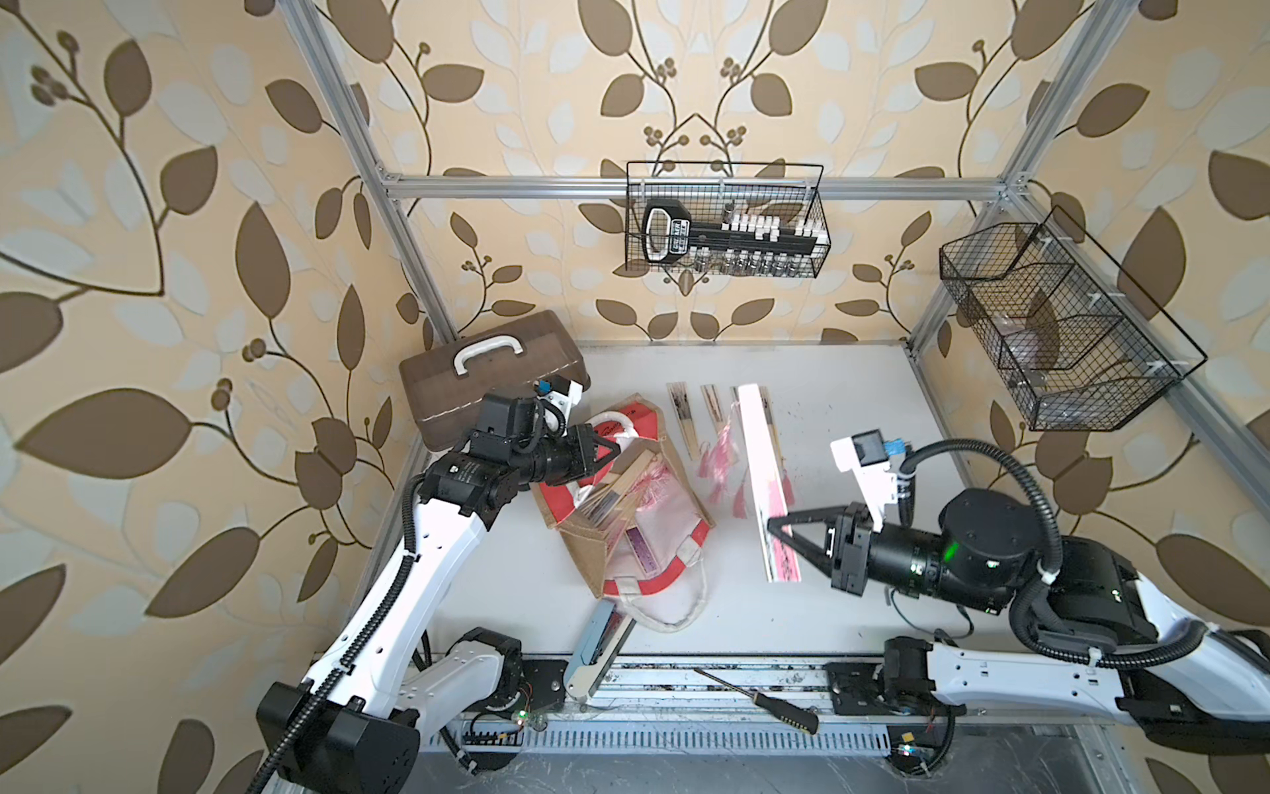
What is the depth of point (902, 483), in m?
0.459
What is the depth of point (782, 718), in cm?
71.0
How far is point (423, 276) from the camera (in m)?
1.085
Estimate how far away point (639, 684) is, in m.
0.765
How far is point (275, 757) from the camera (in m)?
0.354
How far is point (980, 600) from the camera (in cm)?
40.6
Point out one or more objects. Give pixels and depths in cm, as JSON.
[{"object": "grey stapler tool", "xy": [608, 632], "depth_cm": 77.9}, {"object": "brown toolbox with white handle", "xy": [450, 382], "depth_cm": 89.5}, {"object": "black socket set holder", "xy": [669, 235], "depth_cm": 85.4}, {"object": "black handled screwdriver", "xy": [797, 716], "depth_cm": 71.0}]
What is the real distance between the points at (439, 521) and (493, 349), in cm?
50.9
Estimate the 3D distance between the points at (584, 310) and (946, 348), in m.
0.868
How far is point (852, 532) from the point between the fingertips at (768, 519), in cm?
10.3
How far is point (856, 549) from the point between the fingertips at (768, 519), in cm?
10.7
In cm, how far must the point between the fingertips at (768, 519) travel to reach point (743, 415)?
11.5
